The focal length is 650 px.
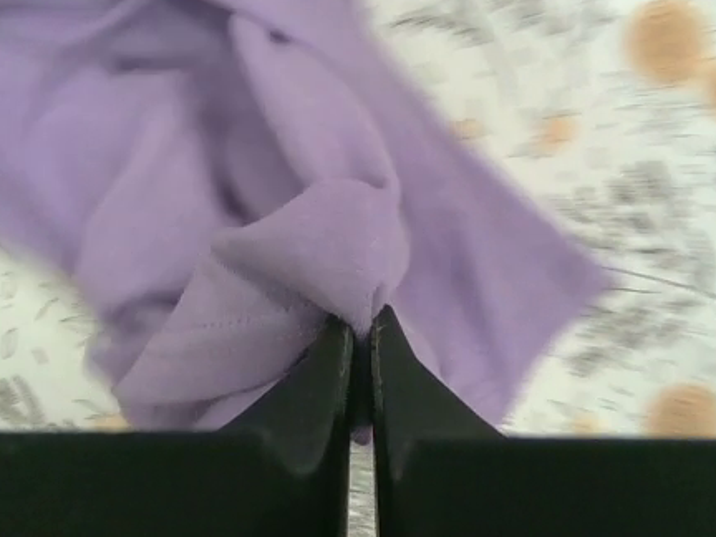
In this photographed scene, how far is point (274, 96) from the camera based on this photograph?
0.713 ft

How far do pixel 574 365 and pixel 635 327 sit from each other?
0.035 meters

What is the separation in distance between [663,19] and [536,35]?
0.201 ft

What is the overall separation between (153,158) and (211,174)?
0.067 feet

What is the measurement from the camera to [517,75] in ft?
0.928

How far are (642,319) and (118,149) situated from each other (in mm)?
241

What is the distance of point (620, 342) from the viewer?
0.307m

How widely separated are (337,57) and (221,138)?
5.3 cm

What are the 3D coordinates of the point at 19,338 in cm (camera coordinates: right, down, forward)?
(-14.3, 3.0, 27.8)

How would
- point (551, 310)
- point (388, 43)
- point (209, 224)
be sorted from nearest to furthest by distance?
point (209, 224)
point (388, 43)
point (551, 310)

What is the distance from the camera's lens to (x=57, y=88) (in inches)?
9.01

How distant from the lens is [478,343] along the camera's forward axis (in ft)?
0.930

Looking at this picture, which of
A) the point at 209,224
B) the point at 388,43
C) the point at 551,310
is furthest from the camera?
the point at 551,310

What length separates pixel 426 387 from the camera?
96 millimetres

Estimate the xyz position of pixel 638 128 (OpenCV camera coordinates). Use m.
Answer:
(0.129, -0.064, 0.292)

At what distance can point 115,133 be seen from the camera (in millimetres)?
227

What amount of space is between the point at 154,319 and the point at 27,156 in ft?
0.248

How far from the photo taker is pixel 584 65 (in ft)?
0.936

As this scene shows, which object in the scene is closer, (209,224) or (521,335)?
(209,224)

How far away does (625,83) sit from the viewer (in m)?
0.288

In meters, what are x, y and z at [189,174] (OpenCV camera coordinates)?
(-0.057, -0.032, 0.222)

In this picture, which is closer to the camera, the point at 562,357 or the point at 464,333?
the point at 464,333

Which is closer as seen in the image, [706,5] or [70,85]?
[70,85]
